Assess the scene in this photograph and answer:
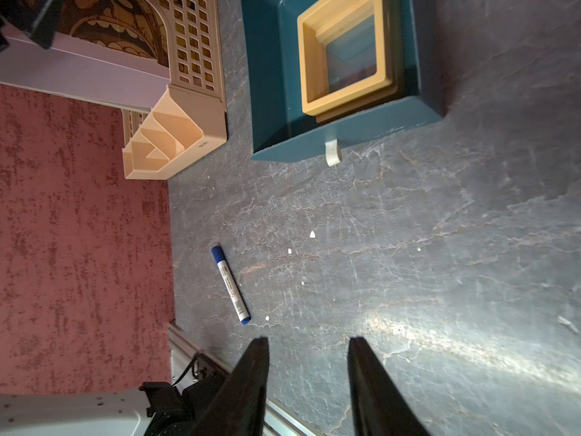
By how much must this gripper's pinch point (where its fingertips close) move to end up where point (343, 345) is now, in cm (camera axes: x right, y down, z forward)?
(5.5, 8.7, 18.3)

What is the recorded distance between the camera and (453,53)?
0.185 meters

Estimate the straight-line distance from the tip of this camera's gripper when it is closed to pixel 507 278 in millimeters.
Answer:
169

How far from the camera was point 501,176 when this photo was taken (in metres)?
0.168

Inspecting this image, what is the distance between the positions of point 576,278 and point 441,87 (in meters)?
0.155

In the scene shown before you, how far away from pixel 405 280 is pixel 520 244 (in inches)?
3.49

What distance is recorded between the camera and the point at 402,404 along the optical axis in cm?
6.2

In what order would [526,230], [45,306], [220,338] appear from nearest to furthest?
[526,230], [220,338], [45,306]

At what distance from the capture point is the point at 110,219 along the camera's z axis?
25.18 inches

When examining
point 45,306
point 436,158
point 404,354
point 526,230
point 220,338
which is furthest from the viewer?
point 45,306

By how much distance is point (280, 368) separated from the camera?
0.364 meters

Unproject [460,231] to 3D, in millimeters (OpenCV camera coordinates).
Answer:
(137, 10, 189)

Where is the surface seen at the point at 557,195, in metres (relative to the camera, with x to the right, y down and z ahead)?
(0.173, -0.013, 0.148)

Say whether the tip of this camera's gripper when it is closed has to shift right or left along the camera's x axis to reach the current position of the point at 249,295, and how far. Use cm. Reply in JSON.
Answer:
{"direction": "left", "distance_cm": 7.4}

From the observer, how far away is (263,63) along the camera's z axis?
0.292 metres

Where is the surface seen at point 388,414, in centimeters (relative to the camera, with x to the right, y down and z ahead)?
(2.4, 4.5, 5.9)

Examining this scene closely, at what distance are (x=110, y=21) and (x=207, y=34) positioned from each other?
139 mm

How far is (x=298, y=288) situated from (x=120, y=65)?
0.372m

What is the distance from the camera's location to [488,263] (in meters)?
0.177

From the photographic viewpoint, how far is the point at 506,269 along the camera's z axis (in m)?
0.169

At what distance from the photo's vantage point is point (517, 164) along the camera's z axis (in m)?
0.161

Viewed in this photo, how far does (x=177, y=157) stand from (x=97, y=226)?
0.310 metres

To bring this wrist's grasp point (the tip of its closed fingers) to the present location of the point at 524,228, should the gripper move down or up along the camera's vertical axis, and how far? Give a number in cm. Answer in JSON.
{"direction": "up", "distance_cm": 4.2}

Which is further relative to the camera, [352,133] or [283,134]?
[283,134]

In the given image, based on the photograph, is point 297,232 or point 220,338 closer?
point 297,232

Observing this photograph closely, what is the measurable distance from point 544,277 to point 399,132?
0.145 meters

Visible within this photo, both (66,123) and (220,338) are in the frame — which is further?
(66,123)
